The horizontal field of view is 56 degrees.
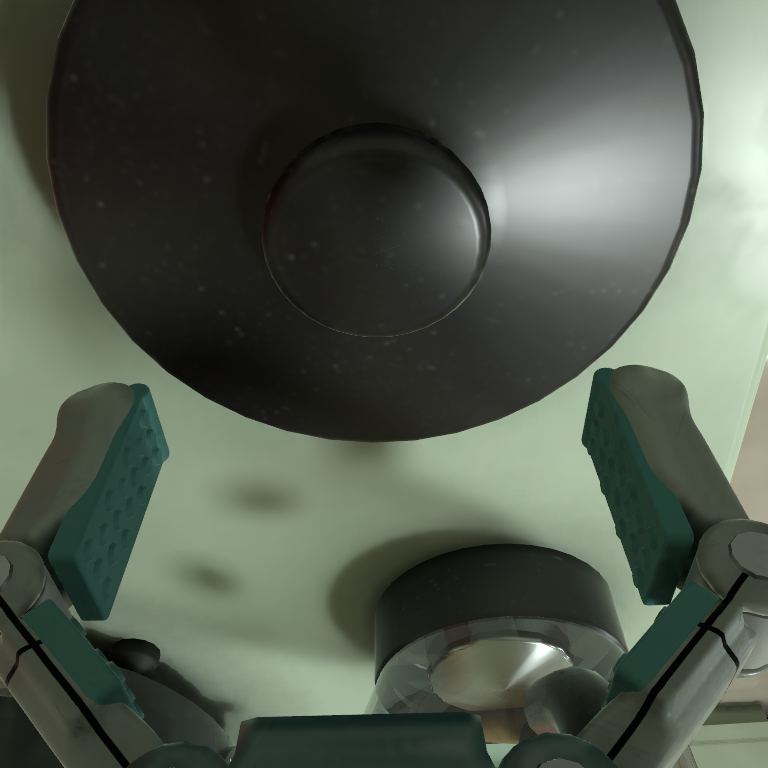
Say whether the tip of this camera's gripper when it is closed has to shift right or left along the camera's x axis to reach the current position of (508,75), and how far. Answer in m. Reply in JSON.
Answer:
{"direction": "right", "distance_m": 0.027}

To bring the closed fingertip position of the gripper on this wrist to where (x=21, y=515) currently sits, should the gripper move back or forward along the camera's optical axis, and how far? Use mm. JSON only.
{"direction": "back", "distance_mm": 25}

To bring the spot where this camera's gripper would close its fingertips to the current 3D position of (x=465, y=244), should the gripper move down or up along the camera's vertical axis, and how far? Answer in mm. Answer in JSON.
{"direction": "up", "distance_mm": 34}

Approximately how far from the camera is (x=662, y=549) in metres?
0.090

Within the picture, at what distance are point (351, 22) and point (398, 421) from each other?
0.346ft

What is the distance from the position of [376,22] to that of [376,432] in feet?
0.359

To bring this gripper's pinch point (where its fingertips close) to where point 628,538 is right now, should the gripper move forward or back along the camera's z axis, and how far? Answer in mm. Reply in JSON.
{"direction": "back", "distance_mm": 20}

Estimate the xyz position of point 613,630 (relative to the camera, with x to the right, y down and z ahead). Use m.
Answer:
(0.087, 0.093, 0.273)

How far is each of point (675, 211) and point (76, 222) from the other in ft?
0.450

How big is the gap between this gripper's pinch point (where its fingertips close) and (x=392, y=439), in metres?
0.093

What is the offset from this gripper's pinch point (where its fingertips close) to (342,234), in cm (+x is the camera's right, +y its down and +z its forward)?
(-0.7, -3.5, 3.2)

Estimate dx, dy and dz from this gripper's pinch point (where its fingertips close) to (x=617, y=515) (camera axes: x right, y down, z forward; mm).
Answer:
(36, 16, -13)

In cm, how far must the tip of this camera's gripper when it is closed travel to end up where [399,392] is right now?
7.9

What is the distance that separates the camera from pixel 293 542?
0.920ft

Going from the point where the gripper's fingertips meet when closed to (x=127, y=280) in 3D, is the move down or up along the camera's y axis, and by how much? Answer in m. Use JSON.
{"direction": "up", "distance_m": 0.029}

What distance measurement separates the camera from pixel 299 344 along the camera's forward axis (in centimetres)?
18.7

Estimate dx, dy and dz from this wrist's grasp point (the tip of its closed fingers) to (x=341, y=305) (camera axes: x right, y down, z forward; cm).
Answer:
(-0.8, -2.2, 4.4)

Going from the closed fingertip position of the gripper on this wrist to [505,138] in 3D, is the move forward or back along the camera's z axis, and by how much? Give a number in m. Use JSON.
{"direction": "forward", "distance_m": 0.033}

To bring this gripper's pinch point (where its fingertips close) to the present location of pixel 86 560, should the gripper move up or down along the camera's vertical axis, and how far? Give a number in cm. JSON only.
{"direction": "down", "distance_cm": 1.9}

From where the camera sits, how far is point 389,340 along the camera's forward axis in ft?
0.612
